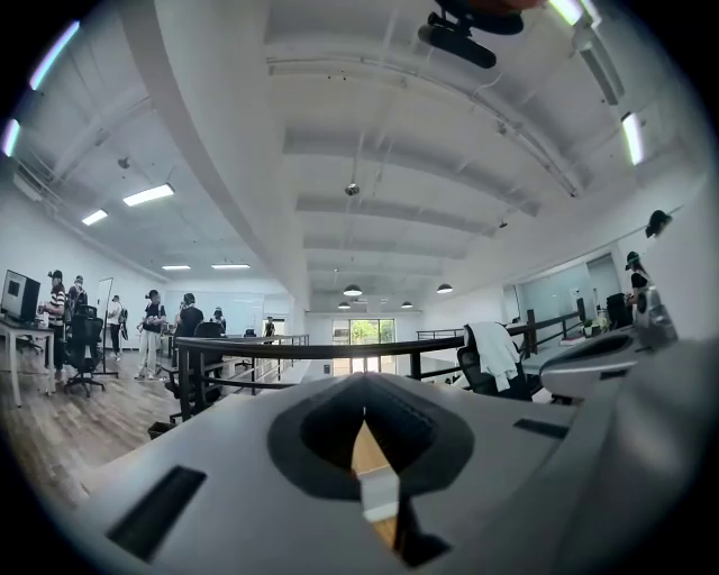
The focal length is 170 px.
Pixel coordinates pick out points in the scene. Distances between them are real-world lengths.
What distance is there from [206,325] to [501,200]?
17.320ft

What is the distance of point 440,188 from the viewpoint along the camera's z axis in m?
2.929

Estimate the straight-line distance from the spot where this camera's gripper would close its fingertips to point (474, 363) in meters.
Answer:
1.066

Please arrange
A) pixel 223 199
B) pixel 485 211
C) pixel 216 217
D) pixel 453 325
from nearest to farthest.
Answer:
1. pixel 223 199
2. pixel 216 217
3. pixel 485 211
4. pixel 453 325

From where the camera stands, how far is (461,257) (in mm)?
5276

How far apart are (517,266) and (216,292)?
8947 mm

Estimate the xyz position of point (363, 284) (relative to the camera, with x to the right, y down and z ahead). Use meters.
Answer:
(0.138, -0.147, 6.730)

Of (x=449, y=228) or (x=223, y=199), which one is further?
(x=449, y=228)

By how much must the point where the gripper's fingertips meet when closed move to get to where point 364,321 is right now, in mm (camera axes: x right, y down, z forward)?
(171, 1253, 6426)

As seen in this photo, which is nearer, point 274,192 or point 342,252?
point 274,192

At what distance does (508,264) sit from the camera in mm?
4008

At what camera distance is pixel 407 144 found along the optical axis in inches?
81.43

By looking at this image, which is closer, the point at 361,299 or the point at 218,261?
the point at 218,261

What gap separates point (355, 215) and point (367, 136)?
5.975 feet

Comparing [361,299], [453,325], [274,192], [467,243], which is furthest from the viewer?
[361,299]

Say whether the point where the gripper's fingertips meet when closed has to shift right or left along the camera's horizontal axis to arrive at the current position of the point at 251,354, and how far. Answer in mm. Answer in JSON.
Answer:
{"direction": "left", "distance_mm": 649}

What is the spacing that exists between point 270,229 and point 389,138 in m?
2.187

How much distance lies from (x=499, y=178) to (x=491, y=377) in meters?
3.671

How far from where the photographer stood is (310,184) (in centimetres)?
289.4

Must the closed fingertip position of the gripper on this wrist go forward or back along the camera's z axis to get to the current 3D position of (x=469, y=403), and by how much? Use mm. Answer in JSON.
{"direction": "back", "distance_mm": 53}

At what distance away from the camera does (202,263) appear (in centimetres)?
404.0

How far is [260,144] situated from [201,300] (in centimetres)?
506.0

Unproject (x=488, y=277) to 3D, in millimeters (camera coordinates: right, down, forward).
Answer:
(3965, -324, 4528)

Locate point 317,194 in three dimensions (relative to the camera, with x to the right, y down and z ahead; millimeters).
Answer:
(-876, -1932, 3184)

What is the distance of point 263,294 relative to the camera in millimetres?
4820

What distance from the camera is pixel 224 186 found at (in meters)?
1.010

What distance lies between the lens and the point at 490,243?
14.816 ft
